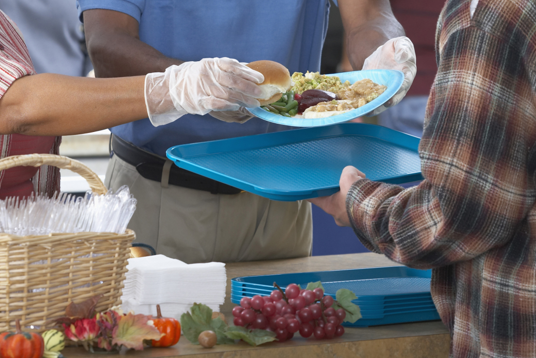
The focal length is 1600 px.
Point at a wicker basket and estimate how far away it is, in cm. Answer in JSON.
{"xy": [24, 262], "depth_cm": 209.1}
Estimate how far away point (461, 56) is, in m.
2.050
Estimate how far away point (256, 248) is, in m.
2.900
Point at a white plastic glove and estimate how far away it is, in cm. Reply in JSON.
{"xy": [200, 89], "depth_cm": 255.1}
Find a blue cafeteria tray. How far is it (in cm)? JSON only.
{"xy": [302, 159], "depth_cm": 264.1}
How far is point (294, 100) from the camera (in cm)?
269.4
